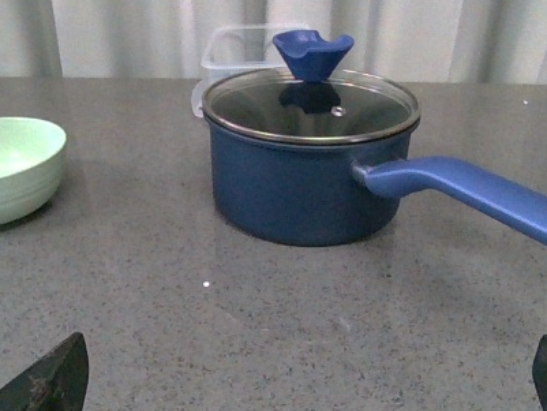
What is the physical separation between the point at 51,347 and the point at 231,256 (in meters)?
0.142

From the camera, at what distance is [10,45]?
2.602ft

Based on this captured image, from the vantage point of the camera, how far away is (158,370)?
30.2 cm

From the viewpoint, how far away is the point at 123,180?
0.511 meters

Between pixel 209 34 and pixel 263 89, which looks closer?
pixel 263 89

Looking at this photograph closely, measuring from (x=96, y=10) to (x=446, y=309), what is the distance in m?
0.644

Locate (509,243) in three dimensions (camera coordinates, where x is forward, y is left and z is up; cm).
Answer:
(42.6, -18.3, -3.0)

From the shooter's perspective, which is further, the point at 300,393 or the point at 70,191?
the point at 70,191

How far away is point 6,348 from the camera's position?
0.314 metres

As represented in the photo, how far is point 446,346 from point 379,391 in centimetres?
5.8

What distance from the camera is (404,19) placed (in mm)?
774

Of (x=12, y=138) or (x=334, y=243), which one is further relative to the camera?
(x=12, y=138)

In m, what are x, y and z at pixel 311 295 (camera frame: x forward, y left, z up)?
(0.366, -0.025, -0.061)

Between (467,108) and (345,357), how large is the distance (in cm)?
49.1

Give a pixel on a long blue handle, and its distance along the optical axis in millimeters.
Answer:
(501, 206), 282 millimeters

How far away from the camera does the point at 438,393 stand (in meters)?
0.293

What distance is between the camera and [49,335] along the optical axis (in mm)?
326

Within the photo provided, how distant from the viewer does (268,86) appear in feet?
1.522
